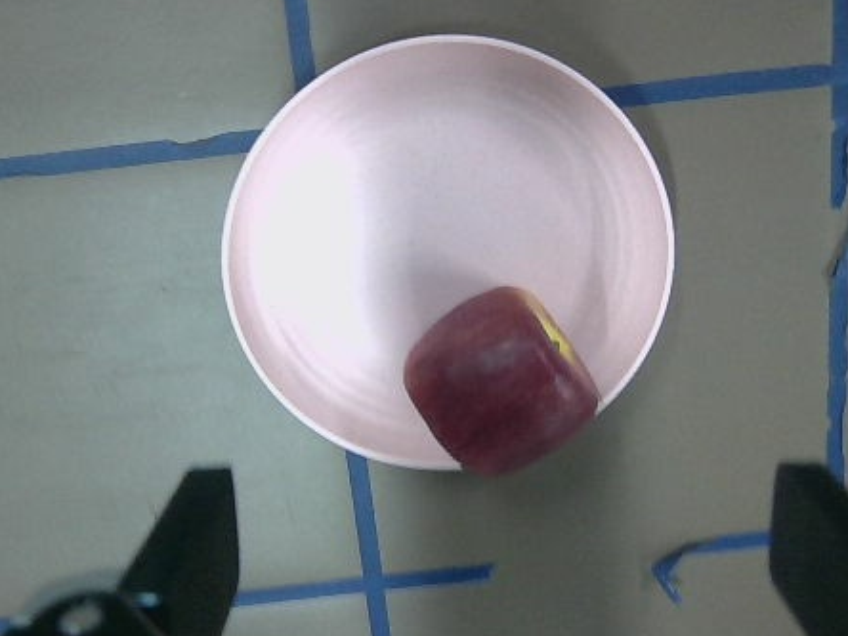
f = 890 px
| forward gripper travel left to the apple at <499, 381> (cm) | 18.8 |
| claw tip to the plate at <382, 237> distance (cm) | 25.9 |
